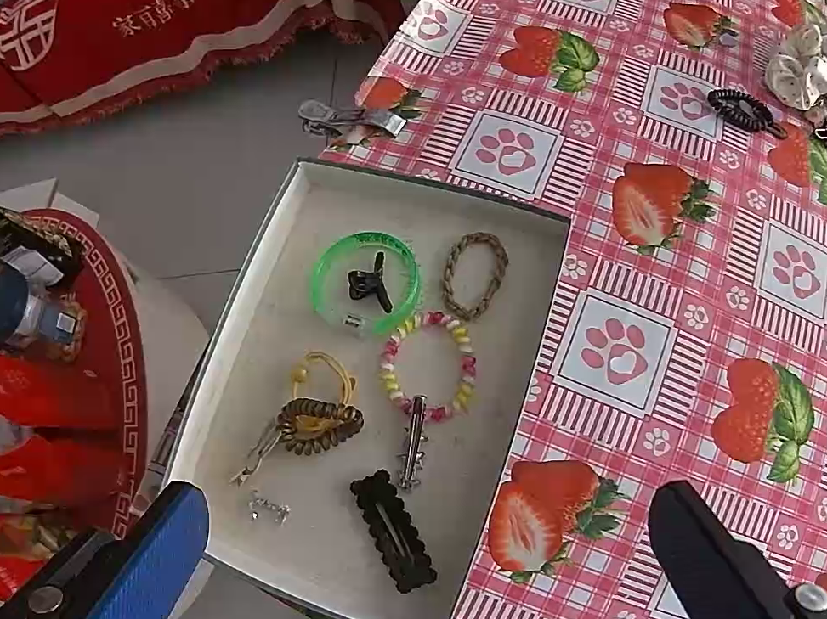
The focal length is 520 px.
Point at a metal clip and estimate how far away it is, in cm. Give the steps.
Location: (409, 477)
Edges: (405, 490), (422, 396)
Apparent size = √((422 − 405)² + (490 − 396)²) = 96 px
Physical size ≈ 6.2 cm
Distance from the camera = focal length × physical size ÷ apparent size = 520 × 6.2 ÷ 96 = 33.6 cm
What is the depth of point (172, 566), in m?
0.089
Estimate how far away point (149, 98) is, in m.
1.096
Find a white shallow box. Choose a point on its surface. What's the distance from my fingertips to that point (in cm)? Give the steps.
Where the fingertips would meet: at (430, 482), depth ≈ 12.9 cm
White shallow box: at (320, 558), depth ≈ 32.3 cm
Ahead = object depth − fingertip depth = 32.3 − 12.9 = 19.4 cm
Right of the fingertips ≈ -7.2 cm
Down from the fingertips ≈ 11.0 cm
Distance = √(ahead² + right² + down²) = √(19.4² + (-7.2)² + 11.0²) = 23.4 cm
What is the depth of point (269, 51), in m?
1.007
